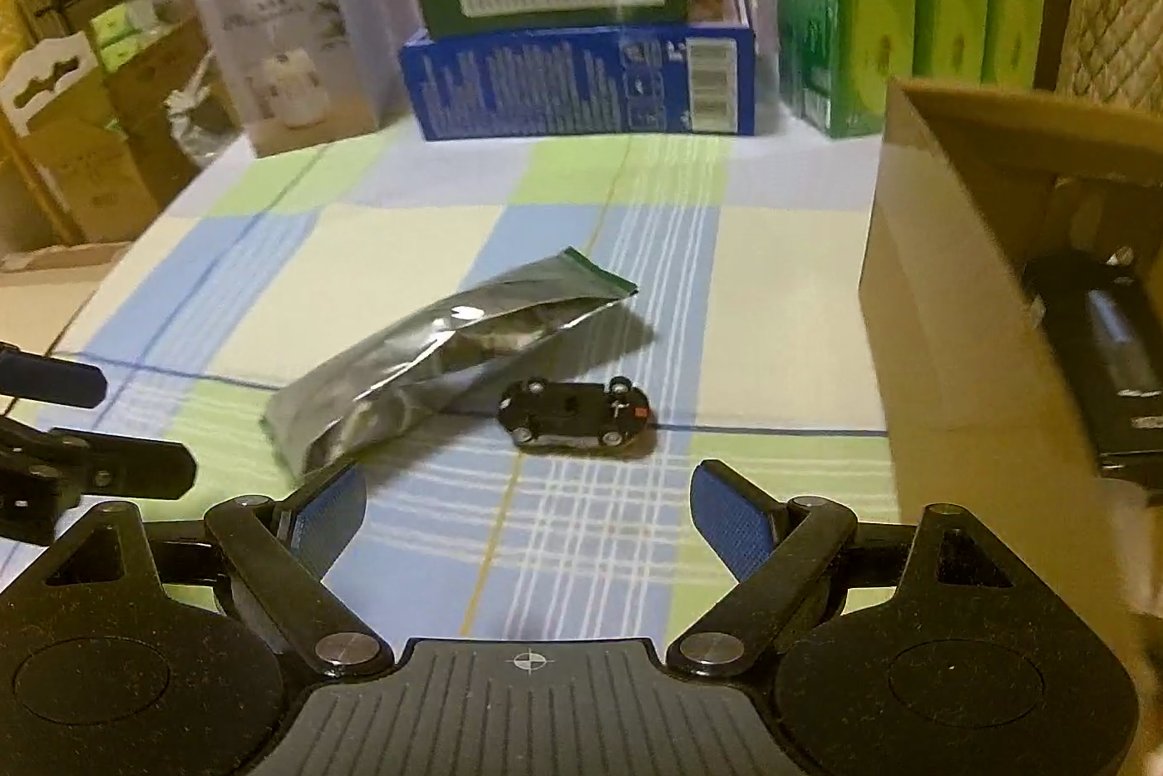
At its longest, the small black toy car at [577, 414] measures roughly 7.0 centimeters.
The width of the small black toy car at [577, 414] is 3.0 centimeters.
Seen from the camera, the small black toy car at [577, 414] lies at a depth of 27.0 centimeters.
